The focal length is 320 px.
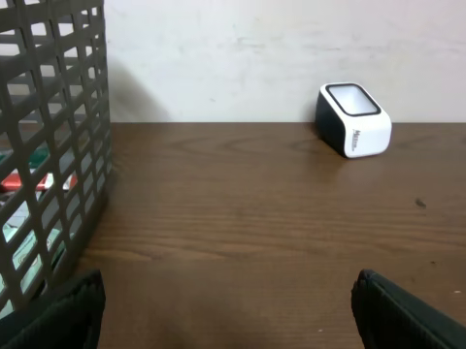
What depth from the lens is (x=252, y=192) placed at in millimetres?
423

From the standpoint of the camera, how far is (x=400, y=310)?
0.226ft

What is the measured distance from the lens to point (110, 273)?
300 millimetres

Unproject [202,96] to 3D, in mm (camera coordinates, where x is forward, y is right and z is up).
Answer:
(592, -58, 147)

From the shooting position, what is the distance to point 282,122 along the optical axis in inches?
24.70

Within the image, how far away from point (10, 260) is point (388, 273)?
0.317 metres

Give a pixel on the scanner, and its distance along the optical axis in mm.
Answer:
[355, 119], 484 mm

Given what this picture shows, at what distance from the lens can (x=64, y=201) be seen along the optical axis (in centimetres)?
25.9

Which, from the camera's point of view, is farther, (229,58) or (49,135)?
(229,58)

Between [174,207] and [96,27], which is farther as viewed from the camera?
[174,207]

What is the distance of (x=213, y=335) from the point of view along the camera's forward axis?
0.254 metres

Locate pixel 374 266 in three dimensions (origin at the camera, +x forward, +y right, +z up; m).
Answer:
(0.321, 0.144, -0.093)

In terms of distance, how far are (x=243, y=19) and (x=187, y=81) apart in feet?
0.468

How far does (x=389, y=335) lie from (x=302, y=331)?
0.676 ft

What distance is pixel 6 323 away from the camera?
6.3 centimetres

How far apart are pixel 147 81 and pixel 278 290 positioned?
0.440 m

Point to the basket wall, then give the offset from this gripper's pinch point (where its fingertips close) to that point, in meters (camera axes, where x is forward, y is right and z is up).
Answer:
[12, 165], offset (0.076, -0.120, 0.039)

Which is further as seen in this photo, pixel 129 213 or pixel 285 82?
pixel 285 82

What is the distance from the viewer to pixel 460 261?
0.330 m
